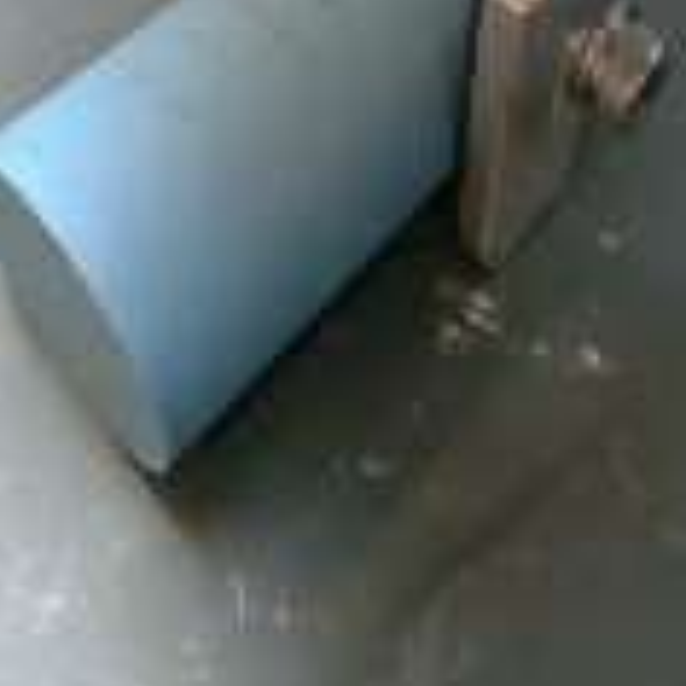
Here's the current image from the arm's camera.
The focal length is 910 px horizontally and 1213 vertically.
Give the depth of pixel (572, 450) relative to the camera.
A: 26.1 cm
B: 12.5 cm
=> B
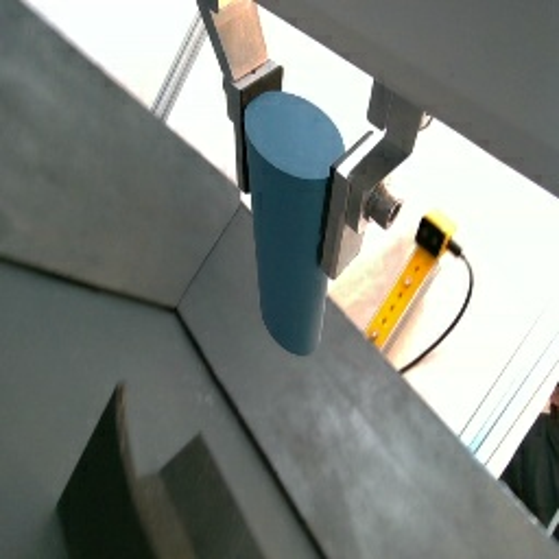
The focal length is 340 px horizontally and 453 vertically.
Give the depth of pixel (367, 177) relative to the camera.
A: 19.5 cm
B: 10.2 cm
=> B
